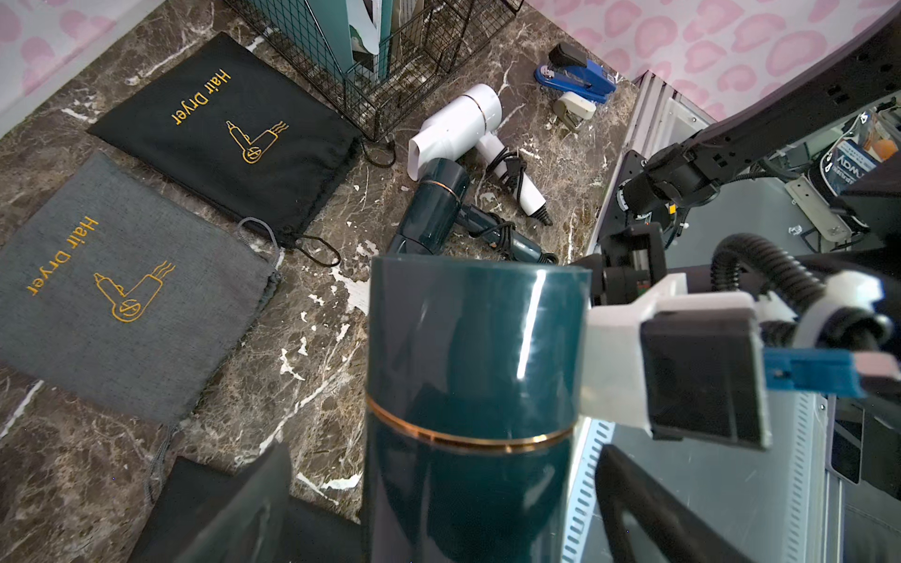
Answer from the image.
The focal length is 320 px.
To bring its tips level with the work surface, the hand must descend 12.5 inches.
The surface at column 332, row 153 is 1.0 inches above the work surface.
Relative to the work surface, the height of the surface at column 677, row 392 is 13.7 inches.
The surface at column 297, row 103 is 0.7 inches above the work surface.
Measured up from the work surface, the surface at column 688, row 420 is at 13.7 inches.
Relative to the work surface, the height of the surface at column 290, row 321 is 0.0 inches.
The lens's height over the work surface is 16.5 inches.
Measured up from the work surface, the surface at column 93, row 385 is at 0.7 inches.
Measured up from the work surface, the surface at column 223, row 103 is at 0.8 inches.
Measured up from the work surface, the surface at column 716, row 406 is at 13.9 inches.
